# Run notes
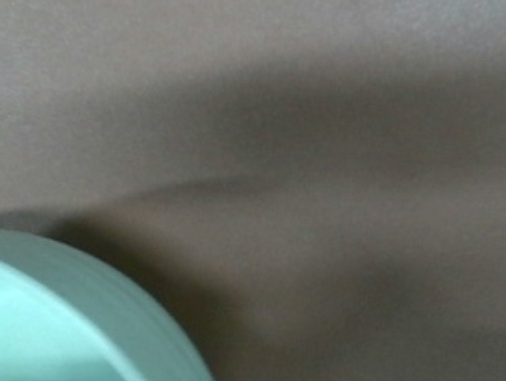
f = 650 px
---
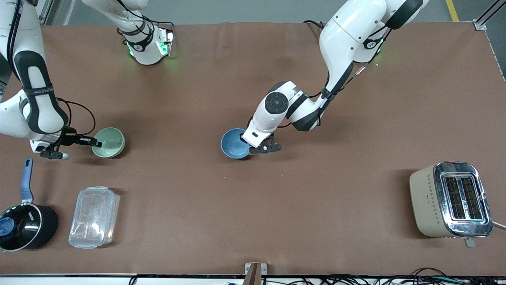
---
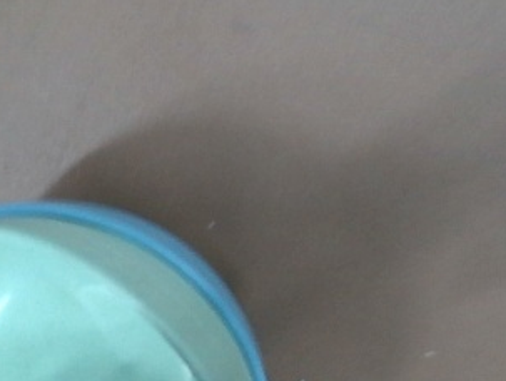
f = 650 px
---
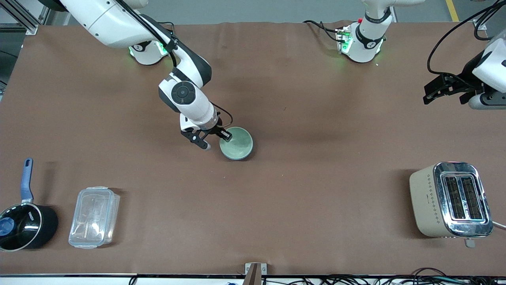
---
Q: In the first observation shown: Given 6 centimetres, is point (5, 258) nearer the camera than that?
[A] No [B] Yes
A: A
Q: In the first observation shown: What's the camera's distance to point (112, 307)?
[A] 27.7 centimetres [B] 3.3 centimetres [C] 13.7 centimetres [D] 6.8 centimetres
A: C
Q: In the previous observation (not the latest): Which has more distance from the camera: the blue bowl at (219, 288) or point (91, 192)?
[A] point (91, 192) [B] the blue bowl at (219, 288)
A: A
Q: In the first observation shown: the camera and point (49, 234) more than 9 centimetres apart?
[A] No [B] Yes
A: B
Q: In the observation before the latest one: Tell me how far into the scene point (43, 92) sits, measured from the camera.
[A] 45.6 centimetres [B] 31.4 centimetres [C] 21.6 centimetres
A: C
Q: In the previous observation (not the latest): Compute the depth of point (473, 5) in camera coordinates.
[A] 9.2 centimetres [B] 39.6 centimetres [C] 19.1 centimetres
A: C
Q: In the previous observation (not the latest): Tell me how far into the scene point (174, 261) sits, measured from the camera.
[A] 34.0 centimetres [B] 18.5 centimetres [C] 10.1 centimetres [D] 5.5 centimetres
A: B
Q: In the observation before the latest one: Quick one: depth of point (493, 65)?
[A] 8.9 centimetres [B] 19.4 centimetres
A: B
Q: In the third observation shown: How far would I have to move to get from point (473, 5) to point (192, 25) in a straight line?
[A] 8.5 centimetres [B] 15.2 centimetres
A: A
